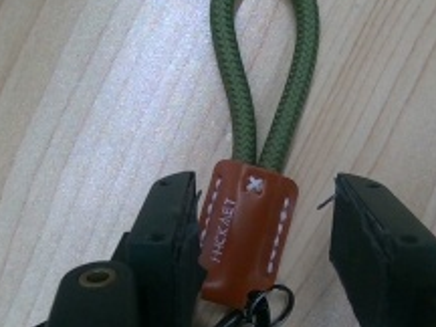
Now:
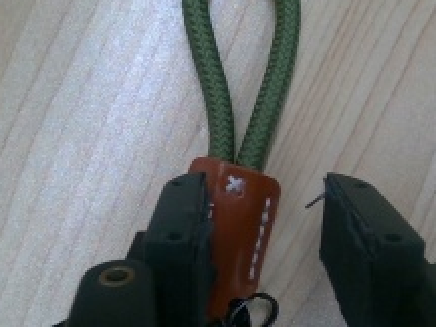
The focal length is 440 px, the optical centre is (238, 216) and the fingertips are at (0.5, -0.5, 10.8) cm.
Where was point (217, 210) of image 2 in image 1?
[237, 208]
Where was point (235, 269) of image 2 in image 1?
[255, 263]
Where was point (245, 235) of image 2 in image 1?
[263, 232]
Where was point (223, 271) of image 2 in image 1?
[241, 265]
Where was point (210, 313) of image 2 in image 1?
[230, 304]
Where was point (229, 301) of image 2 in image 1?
[247, 293]
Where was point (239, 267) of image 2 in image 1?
[259, 261]
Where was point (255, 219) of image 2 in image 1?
[273, 217]
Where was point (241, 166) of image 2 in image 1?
[260, 168]
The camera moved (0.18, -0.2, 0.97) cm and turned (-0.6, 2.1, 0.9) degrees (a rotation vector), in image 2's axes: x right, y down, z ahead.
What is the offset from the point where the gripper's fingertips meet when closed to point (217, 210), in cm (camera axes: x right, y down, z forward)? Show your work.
Same point in image 1: (237, 208)
Lens distortion: small
With the camera's turn undone = (237, 208) rotated by (0.6, -2.1, -0.9) degrees = (221, 204)
Parallax in y = 204 - 210 = -6 px, too small to triangulate
Depth ≈ 11.2 cm
Right of the camera = (x - centre x) × depth / focal length = (217 - 238) × 11.2 / 440 = -0.5 cm
Down from the camera = (y - centre y) × depth / focal length = (210 - 216) × 11.2 / 440 = -0.2 cm
Offset = (right, down, depth) - fingertips = (-0.5, -0.2, 11.2) - (0.5, -0.5, 10.8) = (-1.0, 0.3, 0.4) cm
If I closed now, would that point be between the fingertips? yes
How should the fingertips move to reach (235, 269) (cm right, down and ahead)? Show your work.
Same point in image 1: (255, 263)
Lens distortion: small
With the camera's turn undone = (255, 263) rotated by (0.6, -2.1, -0.9) degrees = (240, 258)
Parallax in y = 258 - 269 = -11 px
Pixels from centre = 258 - 216 = 42 px
Depth = (focal length × move down - pixels from centre × move ahead) / parallax = (440 × (-0.2) - 42 × 0.97) / (-11) = (-88 - 40.74) / (-11) = -128.74 / (-11) = 11.7 cm
Right of the camera = (x - centre x) × depth / focal length = (235 - 238) × 11.7 / 440 = -0.1 cm
Down from the camera = (y - centre y) × depth / focal length = (269 - 216) × 11.7 / 440 = 1.4 cm
Offset = (right, down, depth) - fingertips = (-0.1, 1.4, 11.7) - (0.5, -0.5, 10.8) = (-0.6, 1.9, 0.9) cm
If I closed now, would that point be between the fingertips? no
